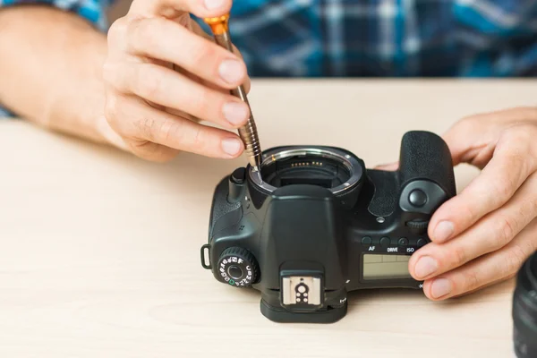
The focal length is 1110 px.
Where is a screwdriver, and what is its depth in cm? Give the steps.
Position in the image: (238, 92)
Edges: (217, 17), (261, 182)
Size in pixels = √((261 - 217)² + (182 - 17)²) = 171 px
True size ≈ 9.3 cm
Distance from the camera = focal length × true size / size in pixels = 1110 × 9.3 / 171 = 60.4 cm
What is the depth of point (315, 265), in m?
0.586
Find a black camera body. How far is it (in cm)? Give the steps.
Position in the image: (325, 225)
Edges: (203, 266), (454, 182)
Size in pixels = √((454 - 203)² + (266 - 182)²) = 265 px
True size ≈ 14.2 cm
Distance from the camera = focal length × true size / size in pixels = 1110 × 14.2 / 265 = 59.5 cm
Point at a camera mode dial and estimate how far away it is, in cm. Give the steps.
Position in the image: (238, 267)
Edges: (222, 252), (253, 282)
Size in pixels = √((253 - 222)² + (282 - 252)²) = 43 px
True size ≈ 2.3 cm
Distance from the camera = focal length × true size / size in pixels = 1110 × 2.3 / 43 = 59.4 cm
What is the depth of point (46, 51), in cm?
79.9
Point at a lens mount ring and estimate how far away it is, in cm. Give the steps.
Position in the image: (313, 154)
Edges: (249, 166), (362, 166)
Size in pixels = 362 - 249 = 113 px
True size ≈ 6.3 cm
Distance from the camera = focal length × true size / size in pixels = 1110 × 6.3 / 113 = 61.9 cm
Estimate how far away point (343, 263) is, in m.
0.591
